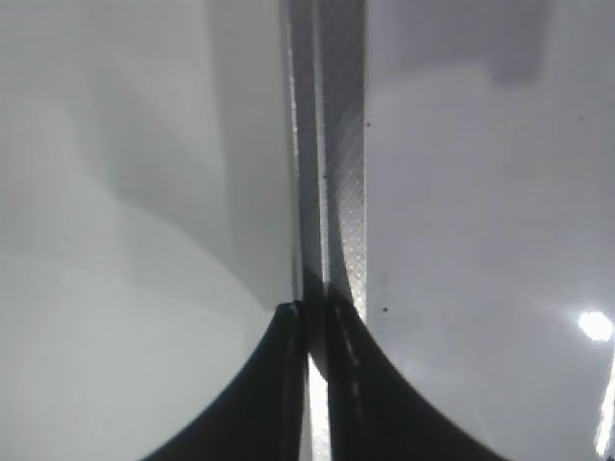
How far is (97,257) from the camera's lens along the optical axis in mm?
132

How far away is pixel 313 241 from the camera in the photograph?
120 mm

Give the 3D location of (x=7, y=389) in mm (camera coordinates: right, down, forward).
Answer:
(-92, 53, 145)

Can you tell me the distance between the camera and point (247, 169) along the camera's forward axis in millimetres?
127

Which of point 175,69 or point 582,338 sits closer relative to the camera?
point 175,69

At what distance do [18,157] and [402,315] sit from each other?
11.0 centimetres

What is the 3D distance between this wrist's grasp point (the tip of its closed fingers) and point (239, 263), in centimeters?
3.6

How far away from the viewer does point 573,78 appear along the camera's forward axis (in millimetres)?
129

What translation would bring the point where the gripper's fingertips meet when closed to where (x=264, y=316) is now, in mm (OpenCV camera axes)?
(-16, -4, 26)

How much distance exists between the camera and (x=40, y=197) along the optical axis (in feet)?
0.407

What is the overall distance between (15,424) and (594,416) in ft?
0.657

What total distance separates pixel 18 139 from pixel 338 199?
0.080 metres

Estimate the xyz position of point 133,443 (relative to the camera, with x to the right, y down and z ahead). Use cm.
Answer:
(-5.7, 7.5, 15.7)

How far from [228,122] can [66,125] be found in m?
0.039

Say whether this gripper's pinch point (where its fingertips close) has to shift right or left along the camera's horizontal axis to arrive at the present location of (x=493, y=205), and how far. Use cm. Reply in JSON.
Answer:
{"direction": "right", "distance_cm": 5.2}

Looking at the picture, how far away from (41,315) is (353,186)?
9.7 centimetres

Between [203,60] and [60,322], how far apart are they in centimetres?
8.6

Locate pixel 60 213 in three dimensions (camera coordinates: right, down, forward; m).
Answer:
(-0.065, 0.000, 0.126)

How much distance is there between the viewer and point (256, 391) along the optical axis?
3.09 inches

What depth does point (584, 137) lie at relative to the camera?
0.136 m

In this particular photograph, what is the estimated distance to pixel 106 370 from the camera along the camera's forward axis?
0.146 meters

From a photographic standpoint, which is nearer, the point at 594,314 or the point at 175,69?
the point at 175,69

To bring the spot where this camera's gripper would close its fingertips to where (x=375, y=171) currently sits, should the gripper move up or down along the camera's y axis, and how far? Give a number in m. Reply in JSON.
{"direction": "up", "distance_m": 0.046}

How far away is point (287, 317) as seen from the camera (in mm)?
106
